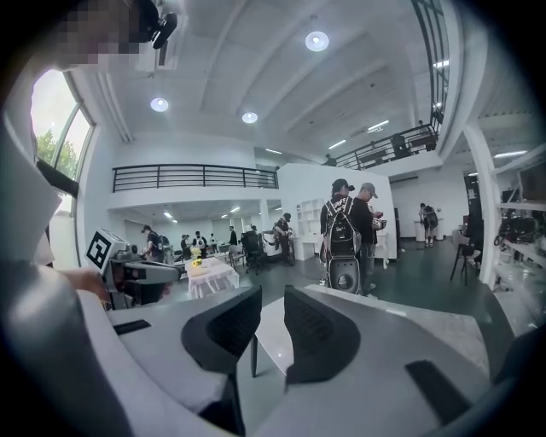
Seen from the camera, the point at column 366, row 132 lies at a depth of four hundred ninety-six centimetres.
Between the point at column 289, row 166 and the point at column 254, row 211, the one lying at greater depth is the point at column 254, row 211.
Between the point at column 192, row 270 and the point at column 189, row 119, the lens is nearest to the point at column 192, row 270.
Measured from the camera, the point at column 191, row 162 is three hundred fifty-seven centimetres away.
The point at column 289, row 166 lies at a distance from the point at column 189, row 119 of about four hundred thirteen centimetres.
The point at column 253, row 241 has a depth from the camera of three hundred eighty-seven centimetres.
